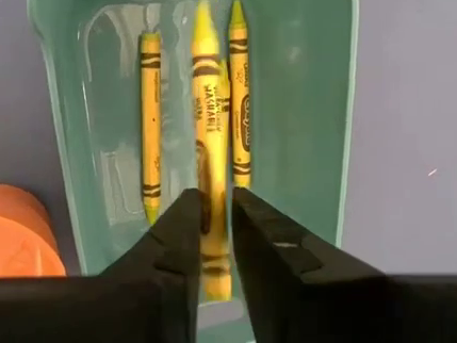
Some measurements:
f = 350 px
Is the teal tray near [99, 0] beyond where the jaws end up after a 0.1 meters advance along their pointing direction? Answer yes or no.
no
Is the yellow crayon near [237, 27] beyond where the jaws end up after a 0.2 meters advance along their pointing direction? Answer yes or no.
no
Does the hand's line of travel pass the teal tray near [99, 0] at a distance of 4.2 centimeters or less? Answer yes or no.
no
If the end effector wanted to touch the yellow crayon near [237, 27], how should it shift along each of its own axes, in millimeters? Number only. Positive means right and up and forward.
[+15, +54, +70]
